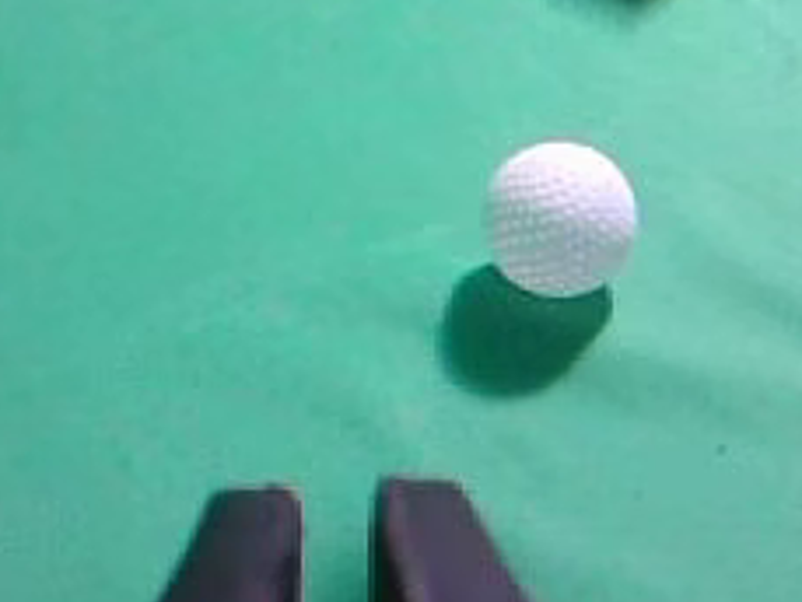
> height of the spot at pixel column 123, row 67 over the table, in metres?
Its height is 0.000m.
